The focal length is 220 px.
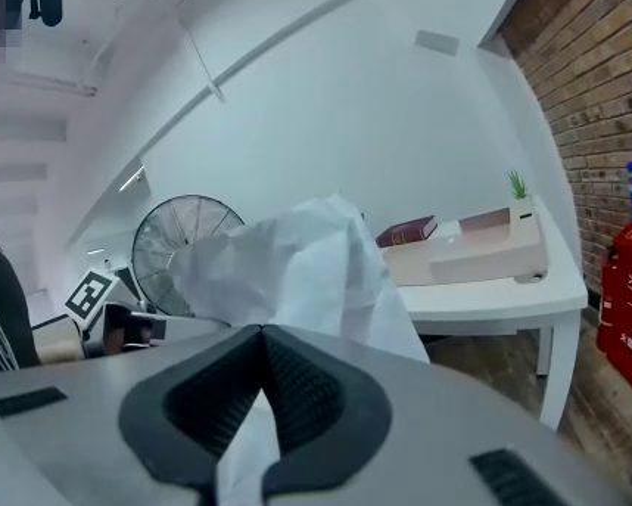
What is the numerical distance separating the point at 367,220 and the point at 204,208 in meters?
0.894

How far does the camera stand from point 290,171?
122.1 cm

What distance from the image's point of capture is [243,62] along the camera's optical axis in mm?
1052

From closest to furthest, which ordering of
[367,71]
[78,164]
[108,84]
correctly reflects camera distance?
[367,71] < [108,84] < [78,164]

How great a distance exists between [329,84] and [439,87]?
0.597 metres

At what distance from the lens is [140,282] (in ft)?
3.613

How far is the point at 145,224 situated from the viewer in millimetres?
1052

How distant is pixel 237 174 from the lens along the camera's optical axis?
129.9 centimetres

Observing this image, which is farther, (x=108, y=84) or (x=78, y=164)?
(x=78, y=164)

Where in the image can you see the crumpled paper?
(290, 272)

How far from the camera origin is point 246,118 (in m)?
1.177

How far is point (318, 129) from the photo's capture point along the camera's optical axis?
3.666 feet

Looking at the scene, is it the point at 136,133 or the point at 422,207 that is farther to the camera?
the point at 136,133

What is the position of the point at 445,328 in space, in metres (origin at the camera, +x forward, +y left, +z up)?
(0.445, -0.266, -0.158)

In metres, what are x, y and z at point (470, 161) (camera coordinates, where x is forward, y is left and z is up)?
(1.006, -0.812, 0.421)

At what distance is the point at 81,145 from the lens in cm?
157.9

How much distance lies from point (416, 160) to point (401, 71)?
0.484m

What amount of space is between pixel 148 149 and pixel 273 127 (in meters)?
1.220
